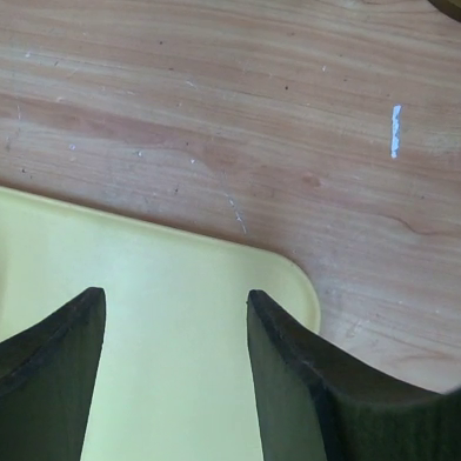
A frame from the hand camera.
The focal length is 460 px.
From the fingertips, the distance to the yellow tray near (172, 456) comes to 16.1 cm.
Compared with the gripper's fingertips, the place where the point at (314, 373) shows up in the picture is lower.
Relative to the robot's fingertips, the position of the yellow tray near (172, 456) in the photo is lower.
